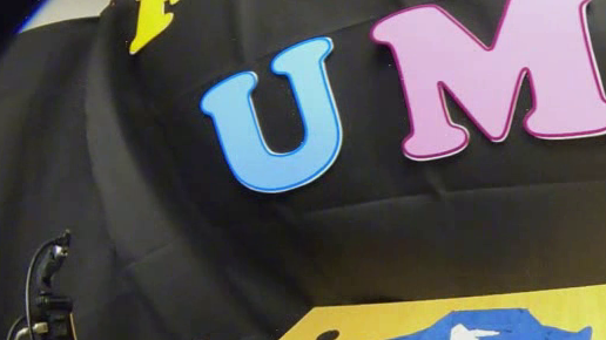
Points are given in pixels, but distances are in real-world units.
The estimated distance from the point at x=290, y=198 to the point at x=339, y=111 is 23.7 centimeters.
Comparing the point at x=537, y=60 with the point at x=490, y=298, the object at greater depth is the point at x=490, y=298.
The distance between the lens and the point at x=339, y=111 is 70.5 centimeters.
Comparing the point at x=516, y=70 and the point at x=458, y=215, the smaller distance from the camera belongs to the point at x=516, y=70.
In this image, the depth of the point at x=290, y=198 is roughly 81.8 centimeters.
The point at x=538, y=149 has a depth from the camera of 50.8 centimeters.
